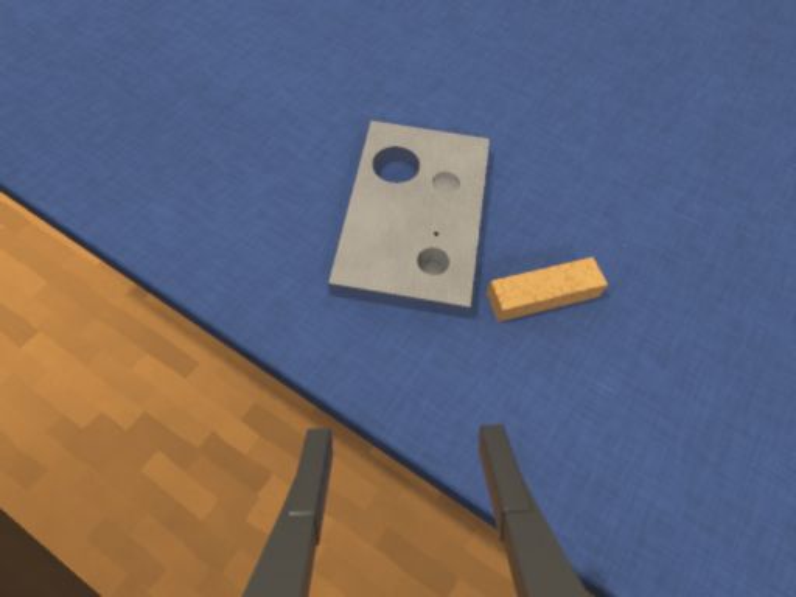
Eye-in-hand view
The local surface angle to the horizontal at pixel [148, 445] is 0 degrees.
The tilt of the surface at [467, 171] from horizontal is 1 degree.
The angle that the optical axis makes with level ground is 61 degrees.
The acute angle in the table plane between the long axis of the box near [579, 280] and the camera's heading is 69 degrees.
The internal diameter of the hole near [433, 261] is 3 cm.
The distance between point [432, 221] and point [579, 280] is 13 cm.
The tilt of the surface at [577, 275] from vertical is 90 degrees.
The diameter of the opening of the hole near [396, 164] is 4 cm.
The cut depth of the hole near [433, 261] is 2 cm.
